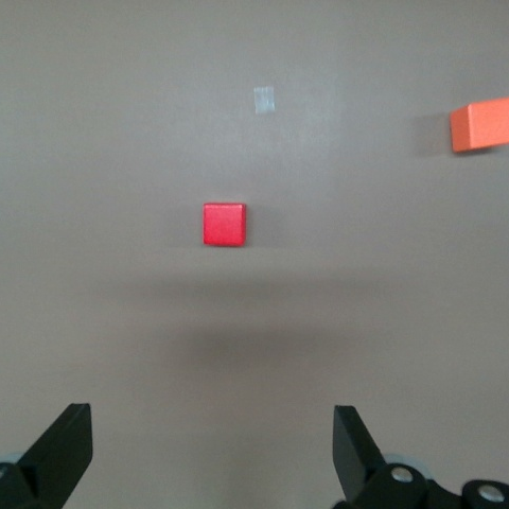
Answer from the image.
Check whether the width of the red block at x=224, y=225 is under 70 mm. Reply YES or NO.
YES
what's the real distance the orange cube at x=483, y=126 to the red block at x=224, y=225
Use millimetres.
317
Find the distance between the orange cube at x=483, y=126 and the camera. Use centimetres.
46.3
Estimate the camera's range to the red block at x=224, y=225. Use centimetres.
49.6
